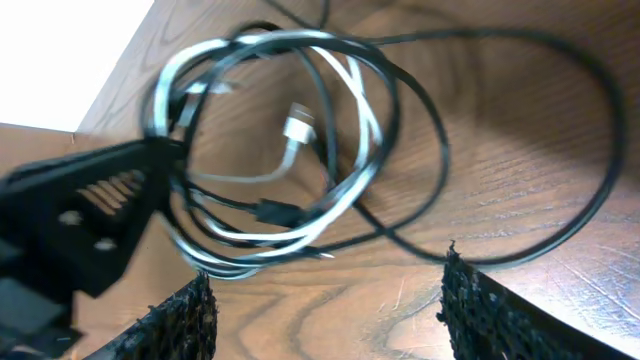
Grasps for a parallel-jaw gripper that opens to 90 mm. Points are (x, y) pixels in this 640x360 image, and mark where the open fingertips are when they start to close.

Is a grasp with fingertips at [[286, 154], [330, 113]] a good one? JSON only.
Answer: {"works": true}

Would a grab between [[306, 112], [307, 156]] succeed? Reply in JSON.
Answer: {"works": true}

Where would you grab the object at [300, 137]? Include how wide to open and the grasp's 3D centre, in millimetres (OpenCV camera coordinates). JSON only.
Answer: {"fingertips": [[302, 154], [310, 111]], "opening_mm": 39, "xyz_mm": [-10, -41, 294]}

